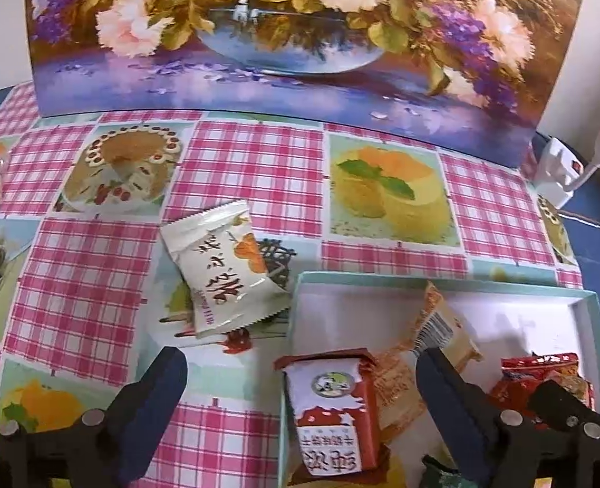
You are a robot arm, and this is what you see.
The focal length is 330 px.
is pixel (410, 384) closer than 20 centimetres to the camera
Yes
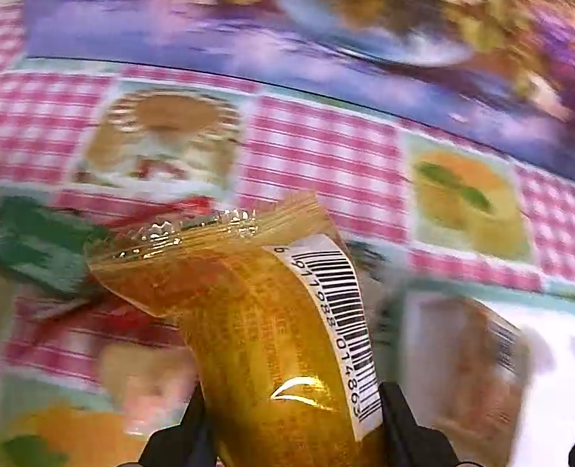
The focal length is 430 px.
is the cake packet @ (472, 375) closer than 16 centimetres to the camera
No
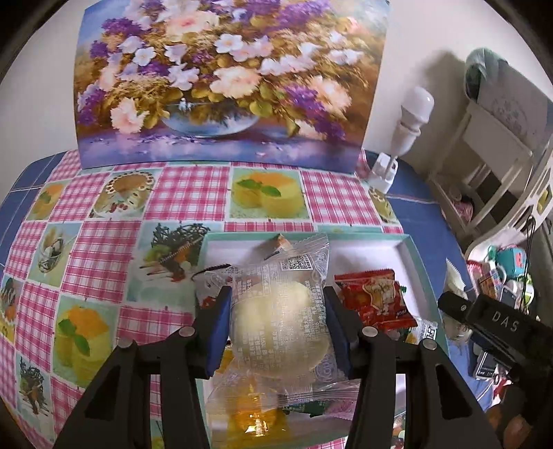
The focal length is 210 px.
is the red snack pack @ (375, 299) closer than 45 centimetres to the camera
Yes
